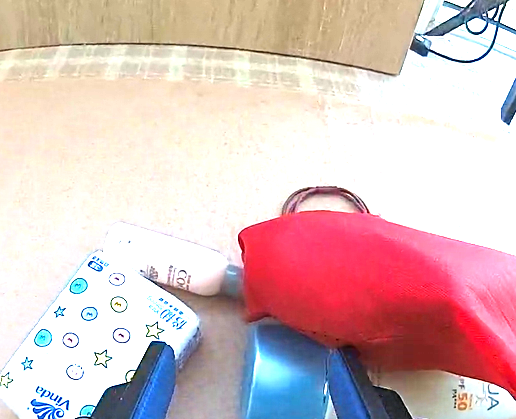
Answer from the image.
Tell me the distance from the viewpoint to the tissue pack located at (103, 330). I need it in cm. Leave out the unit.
13.2

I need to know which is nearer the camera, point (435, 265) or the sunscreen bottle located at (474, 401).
point (435, 265)

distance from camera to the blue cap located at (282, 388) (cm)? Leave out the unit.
13.0

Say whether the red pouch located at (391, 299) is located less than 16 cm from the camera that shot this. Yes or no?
Yes.

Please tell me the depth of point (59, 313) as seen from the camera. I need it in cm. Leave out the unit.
13.3

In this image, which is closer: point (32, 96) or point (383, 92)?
point (32, 96)

